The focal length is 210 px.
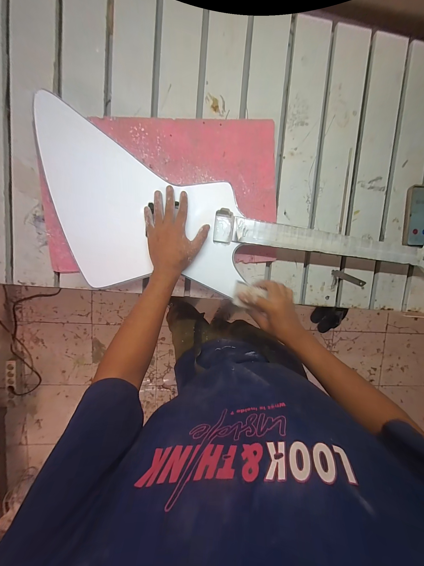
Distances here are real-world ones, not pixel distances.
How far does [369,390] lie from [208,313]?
1171mm

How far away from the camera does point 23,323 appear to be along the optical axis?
128.6 cm

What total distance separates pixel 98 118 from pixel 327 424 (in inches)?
28.71

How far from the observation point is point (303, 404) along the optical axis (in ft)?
0.899

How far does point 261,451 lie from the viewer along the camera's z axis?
0.708 ft

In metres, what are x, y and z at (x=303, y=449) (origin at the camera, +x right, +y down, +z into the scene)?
(0.102, 0.186, 0.210)

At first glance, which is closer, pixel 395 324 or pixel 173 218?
pixel 173 218

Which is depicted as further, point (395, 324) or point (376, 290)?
point (395, 324)

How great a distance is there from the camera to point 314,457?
0.202 m

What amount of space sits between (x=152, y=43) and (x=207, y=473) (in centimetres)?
80.4

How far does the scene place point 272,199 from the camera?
53.2cm

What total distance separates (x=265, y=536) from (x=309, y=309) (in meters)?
1.346

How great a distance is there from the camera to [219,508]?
0.543 ft

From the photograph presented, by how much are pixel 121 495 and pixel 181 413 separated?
0.118 meters

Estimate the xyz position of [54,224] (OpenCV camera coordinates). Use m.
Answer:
(-0.353, -0.128, 0.504)

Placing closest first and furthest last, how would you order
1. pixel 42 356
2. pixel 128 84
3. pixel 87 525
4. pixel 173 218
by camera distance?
pixel 87 525 < pixel 173 218 < pixel 128 84 < pixel 42 356

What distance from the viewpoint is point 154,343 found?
0.392 meters

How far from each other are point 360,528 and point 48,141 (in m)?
0.740

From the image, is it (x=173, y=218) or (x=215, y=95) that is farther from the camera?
(x=215, y=95)

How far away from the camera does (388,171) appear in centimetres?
55.1

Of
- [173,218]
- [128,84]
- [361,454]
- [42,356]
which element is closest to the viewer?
[361,454]

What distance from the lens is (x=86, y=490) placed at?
0.646 ft

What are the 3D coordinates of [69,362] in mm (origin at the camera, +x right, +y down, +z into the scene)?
(-887, 511, 1317)
